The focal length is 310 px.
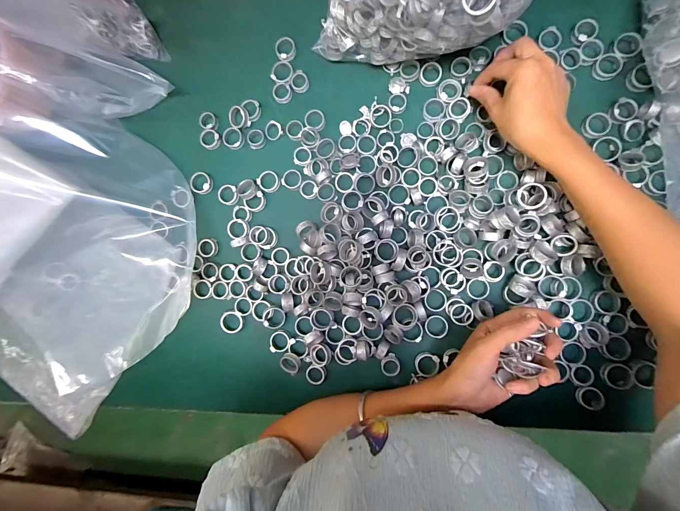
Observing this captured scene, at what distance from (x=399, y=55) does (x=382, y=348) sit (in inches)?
13.29

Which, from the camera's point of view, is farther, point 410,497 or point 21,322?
point 21,322

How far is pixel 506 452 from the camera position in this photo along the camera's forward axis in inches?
9.30

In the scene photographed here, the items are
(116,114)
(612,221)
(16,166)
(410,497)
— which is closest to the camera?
(410,497)

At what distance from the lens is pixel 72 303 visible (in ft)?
1.41

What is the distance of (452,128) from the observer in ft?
1.23

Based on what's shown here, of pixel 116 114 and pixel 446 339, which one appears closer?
pixel 446 339

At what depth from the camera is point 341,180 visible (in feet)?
1.28

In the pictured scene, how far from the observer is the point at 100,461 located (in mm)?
1277

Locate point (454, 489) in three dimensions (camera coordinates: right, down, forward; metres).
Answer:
(0.082, 0.167, 0.223)

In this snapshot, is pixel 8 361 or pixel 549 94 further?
pixel 8 361

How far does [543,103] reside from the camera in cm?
29.6

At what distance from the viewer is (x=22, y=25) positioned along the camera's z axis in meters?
0.34

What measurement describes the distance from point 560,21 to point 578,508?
48.4 centimetres

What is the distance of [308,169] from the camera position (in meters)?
0.39

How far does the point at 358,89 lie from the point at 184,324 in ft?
1.25

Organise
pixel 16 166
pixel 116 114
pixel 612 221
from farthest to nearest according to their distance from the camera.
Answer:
1. pixel 116 114
2. pixel 16 166
3. pixel 612 221

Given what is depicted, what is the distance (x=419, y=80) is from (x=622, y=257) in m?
0.28

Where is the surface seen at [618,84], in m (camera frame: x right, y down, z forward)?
(0.317, -0.195, 0.358)

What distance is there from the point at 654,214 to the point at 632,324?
141mm

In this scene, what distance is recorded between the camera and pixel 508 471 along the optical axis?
22.2cm

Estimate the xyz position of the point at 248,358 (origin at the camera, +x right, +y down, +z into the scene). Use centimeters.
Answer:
(-12.2, 13.8, 41.5)

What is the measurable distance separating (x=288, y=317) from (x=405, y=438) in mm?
200
